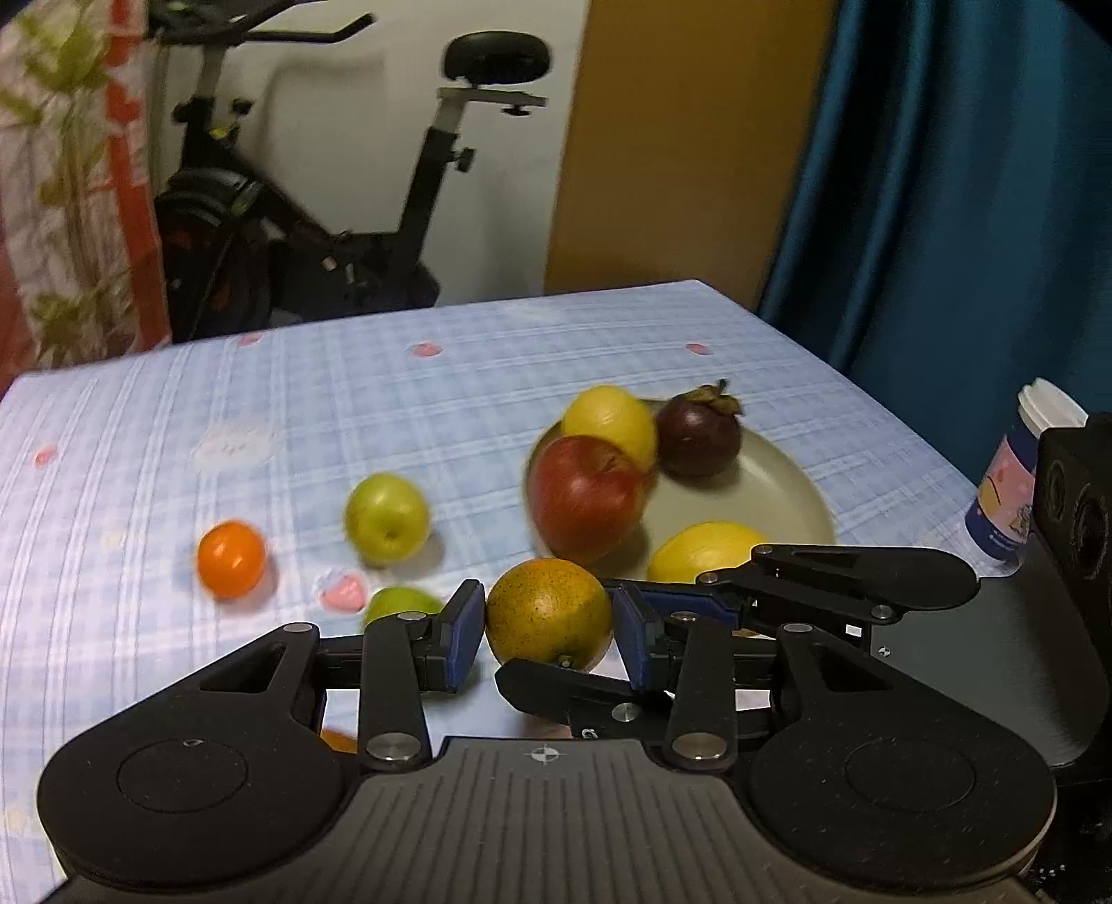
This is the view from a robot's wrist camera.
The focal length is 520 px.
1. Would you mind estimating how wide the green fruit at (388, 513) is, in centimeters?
4.2
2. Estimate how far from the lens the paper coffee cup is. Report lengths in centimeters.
29.5
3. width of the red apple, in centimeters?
5.8
